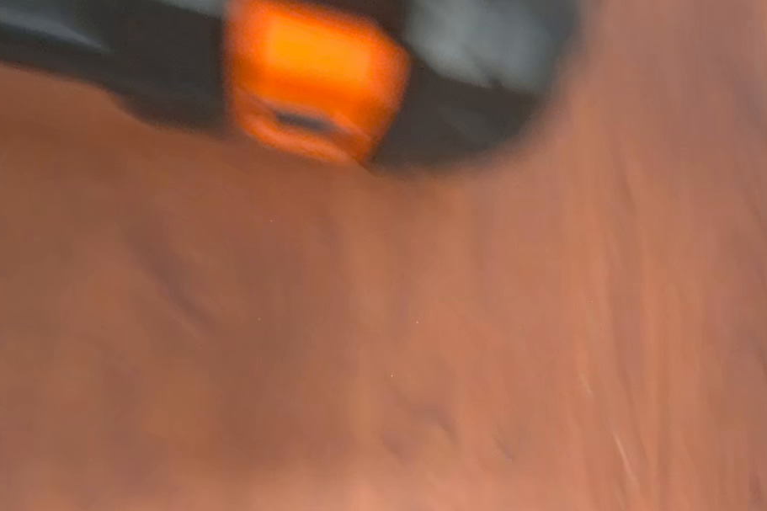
the orange latch measured width (inches): 1.8
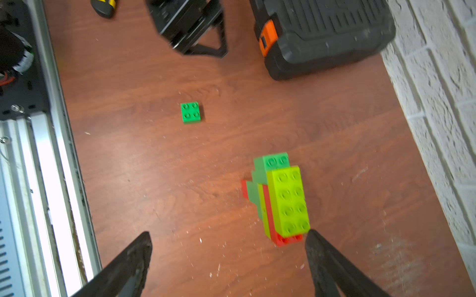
the green toy block @ [286, 192] measured width (inches): 1.4
